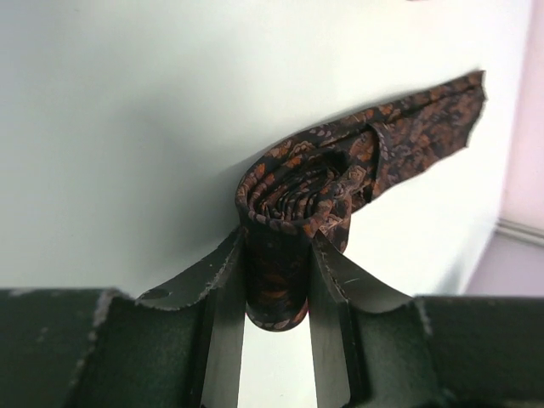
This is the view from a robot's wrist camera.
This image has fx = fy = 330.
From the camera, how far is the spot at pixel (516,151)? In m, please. 0.548
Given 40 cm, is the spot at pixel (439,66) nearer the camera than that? Yes
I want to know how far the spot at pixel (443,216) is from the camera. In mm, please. 395
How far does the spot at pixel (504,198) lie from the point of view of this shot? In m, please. 0.635
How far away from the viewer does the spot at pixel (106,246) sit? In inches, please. 4.6
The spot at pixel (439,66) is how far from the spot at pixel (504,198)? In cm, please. 49.1
